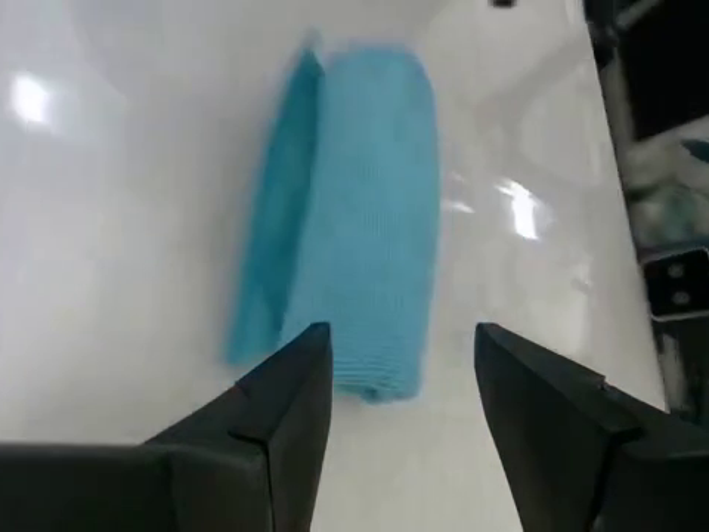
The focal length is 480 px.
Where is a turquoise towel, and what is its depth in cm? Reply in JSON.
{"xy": [362, 288], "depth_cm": 17.1}
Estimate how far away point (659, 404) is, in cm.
29.9
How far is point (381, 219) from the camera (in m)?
0.182
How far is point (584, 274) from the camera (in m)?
0.298
